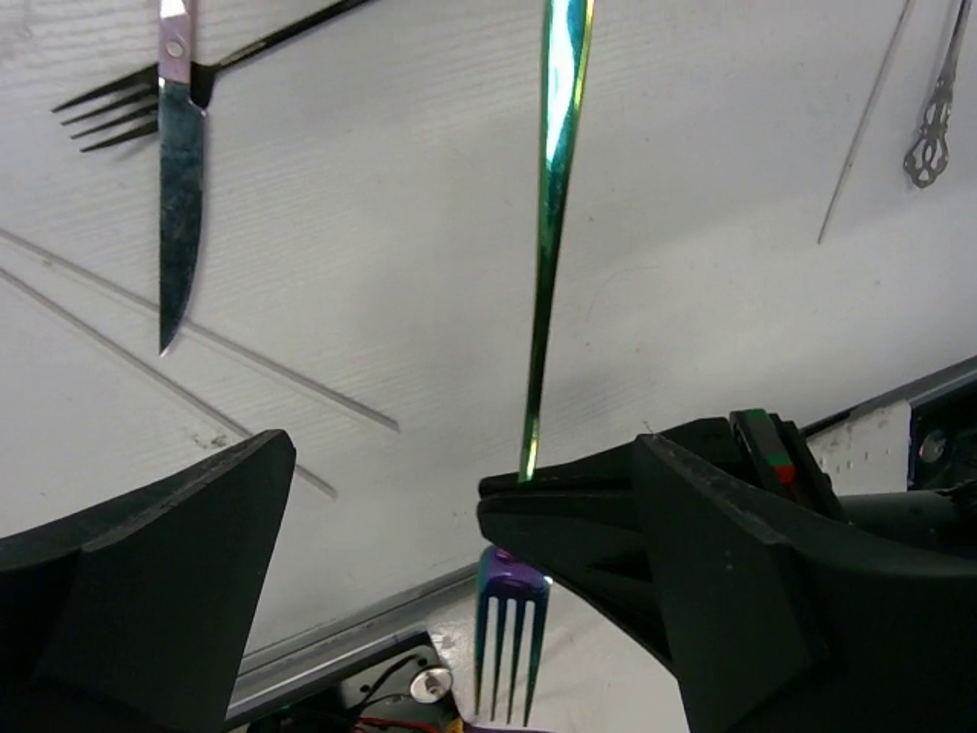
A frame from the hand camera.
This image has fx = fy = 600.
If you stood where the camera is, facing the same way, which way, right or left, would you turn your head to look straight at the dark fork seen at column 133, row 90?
left
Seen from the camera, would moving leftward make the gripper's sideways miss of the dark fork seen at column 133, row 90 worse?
no
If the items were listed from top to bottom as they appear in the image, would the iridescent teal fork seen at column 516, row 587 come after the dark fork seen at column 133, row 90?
yes
